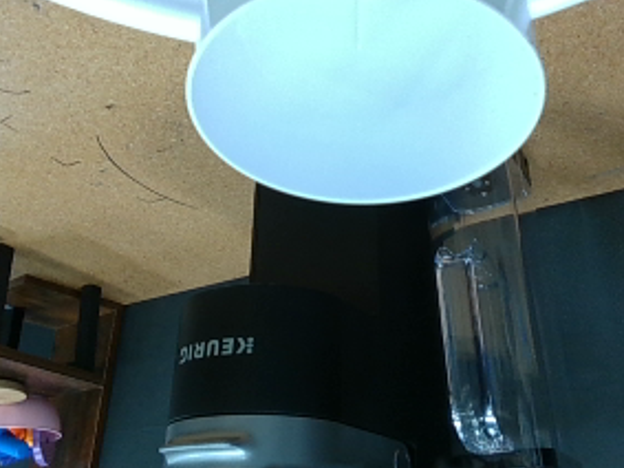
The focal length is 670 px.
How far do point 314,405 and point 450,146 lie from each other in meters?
0.258

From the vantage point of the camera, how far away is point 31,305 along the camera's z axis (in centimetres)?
105.0

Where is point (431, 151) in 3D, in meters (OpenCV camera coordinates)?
(0.030, -0.021, 0.168)

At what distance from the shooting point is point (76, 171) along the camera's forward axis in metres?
0.690

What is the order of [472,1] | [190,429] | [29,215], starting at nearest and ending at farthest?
[472,1] → [190,429] → [29,215]

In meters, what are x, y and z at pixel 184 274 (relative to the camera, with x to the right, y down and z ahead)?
(-0.179, 0.057, 0.946)

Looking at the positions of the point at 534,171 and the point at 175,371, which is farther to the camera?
the point at 534,171

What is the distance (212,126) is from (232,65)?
15 mm

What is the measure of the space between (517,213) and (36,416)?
720 millimetres

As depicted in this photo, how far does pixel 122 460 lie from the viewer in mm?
956

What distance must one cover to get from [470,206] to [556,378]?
23.1cm

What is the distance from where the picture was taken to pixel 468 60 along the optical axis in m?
0.164

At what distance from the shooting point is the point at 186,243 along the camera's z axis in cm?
84.9

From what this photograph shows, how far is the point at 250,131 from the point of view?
16.0 cm

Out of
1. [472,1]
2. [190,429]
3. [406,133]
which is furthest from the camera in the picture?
[190,429]

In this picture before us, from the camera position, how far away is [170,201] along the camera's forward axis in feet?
2.450

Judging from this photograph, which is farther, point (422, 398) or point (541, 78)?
point (422, 398)

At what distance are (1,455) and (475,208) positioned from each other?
0.731 metres

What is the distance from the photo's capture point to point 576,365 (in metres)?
0.667

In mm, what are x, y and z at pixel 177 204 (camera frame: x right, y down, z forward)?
(-149, -33, 752)

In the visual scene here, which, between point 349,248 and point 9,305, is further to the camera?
point 9,305

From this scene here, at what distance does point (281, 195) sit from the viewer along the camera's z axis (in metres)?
0.566

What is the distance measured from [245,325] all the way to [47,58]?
0.928 ft
